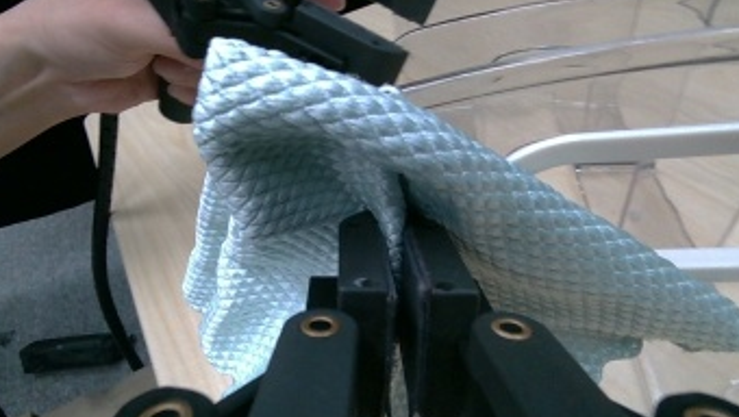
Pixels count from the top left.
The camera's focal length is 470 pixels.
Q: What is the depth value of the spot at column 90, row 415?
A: 31.3 cm.
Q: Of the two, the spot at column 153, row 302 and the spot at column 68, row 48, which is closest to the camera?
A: The spot at column 68, row 48.
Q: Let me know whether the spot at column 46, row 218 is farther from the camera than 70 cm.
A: Yes.
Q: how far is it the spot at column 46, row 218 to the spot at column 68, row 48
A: 148.9 cm.
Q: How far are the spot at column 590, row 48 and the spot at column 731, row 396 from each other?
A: 31.0 cm.
